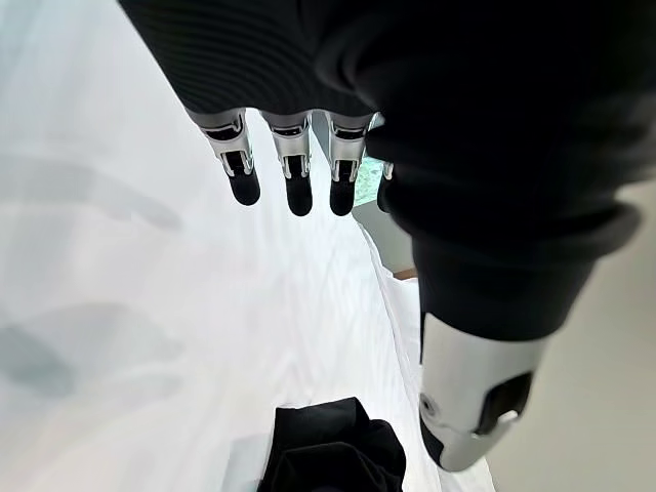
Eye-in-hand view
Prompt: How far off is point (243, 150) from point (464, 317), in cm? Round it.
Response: 13

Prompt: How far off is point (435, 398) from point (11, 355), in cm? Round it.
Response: 16

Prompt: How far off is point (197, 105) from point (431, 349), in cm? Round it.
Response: 9

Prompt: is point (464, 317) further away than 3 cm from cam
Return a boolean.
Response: True

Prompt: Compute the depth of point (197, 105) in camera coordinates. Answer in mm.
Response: 89

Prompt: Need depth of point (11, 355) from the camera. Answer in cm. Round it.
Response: 13

